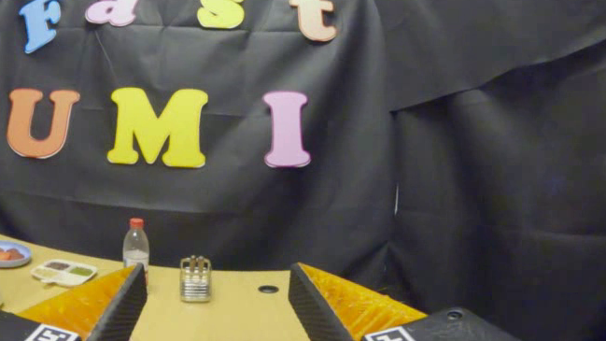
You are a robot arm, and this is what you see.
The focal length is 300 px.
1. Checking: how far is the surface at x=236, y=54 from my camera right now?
The camera is 104.9 centimeters from the surface at x=236, y=54.
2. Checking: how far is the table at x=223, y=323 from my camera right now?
The camera is 54.0 centimeters from the table at x=223, y=323.
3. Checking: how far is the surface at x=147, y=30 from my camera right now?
The camera is 93.2 centimeters from the surface at x=147, y=30.
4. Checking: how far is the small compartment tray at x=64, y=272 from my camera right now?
The camera is 57.7 centimeters from the small compartment tray at x=64, y=272.
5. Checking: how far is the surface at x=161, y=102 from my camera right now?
The camera is 96.0 centimeters from the surface at x=161, y=102.
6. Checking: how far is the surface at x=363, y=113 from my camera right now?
The camera is 113.9 centimeters from the surface at x=363, y=113.
